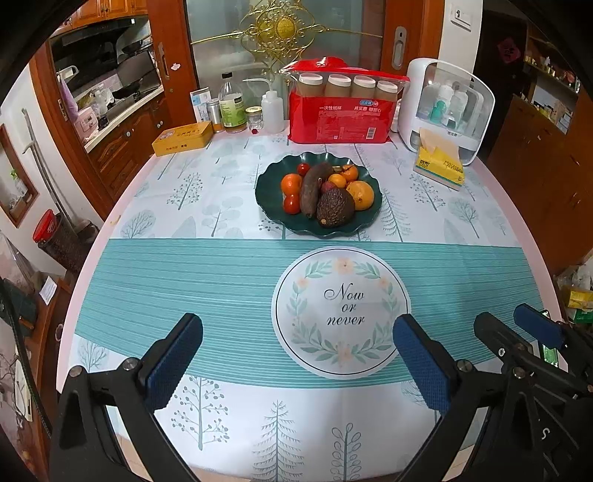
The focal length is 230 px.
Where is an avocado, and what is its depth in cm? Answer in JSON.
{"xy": [336, 203], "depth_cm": 34.9}
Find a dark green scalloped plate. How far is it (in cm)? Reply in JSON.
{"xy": [268, 194], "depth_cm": 42.8}
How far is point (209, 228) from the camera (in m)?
0.399
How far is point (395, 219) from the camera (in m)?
0.406
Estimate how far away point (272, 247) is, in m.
0.373
